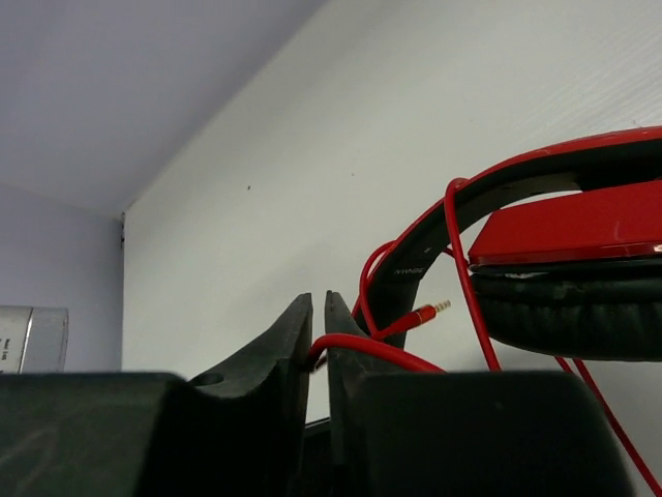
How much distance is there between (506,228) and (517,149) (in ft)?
0.678

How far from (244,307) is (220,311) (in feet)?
0.138

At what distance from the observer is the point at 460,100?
1.091 ft

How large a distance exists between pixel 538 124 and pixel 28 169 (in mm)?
698

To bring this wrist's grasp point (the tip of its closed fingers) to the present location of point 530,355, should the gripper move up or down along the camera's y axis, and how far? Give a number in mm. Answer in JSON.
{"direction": "down", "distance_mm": 45}

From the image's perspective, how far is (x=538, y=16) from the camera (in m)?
0.307

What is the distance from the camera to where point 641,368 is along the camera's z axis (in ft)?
0.694

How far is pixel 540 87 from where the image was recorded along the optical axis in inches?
11.48

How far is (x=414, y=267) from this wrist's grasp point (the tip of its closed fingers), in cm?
5.3

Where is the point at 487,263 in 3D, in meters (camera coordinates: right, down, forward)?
(0.045, 0.003, 0.117)

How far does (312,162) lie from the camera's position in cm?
42.9

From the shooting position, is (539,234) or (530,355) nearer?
(539,234)

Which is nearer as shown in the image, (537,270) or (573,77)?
(537,270)

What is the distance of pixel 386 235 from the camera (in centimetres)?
34.5

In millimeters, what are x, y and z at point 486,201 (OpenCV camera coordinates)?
(53, -17, 140)

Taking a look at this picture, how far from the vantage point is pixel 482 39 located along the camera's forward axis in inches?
13.14

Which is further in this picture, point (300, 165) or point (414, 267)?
point (300, 165)

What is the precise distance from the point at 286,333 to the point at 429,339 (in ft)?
0.694

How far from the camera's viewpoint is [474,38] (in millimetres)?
339

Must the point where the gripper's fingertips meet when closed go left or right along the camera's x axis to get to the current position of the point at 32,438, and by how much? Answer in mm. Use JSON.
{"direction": "left", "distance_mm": 18}

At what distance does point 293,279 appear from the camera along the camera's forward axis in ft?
1.323

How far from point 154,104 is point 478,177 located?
56.1 centimetres

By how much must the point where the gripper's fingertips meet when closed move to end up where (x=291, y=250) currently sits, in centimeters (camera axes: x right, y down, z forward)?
(-3.7, -2.1, 26.6)

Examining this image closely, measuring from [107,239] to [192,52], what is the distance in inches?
15.17

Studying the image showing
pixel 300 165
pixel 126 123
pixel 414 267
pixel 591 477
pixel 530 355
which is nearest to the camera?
pixel 591 477

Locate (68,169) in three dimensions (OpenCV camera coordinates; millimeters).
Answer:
(-415, -129, 635)

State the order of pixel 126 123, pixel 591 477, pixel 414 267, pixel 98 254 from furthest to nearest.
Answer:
pixel 98 254, pixel 126 123, pixel 414 267, pixel 591 477
